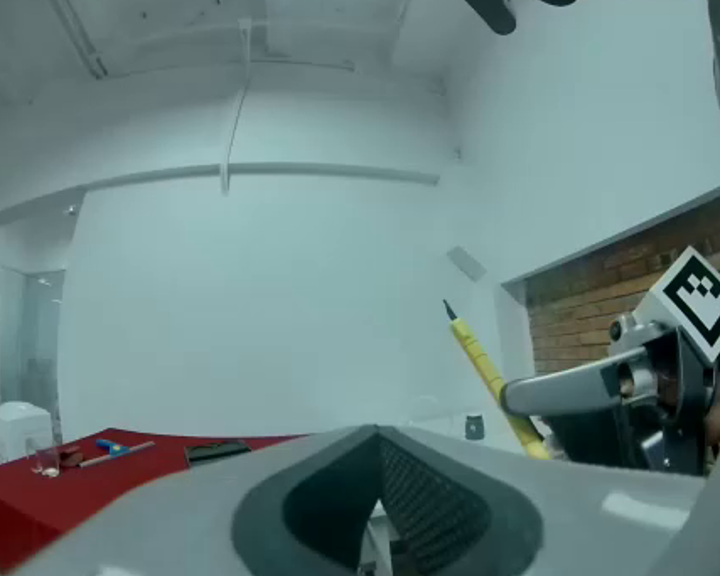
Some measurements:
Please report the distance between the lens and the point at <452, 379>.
125.2 centimeters

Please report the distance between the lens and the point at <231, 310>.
116.4 centimeters

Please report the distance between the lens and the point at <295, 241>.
128.1 centimeters

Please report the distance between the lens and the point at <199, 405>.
104.6 centimeters

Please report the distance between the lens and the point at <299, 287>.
123.6 centimeters

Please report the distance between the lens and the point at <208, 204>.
125.4 centimeters

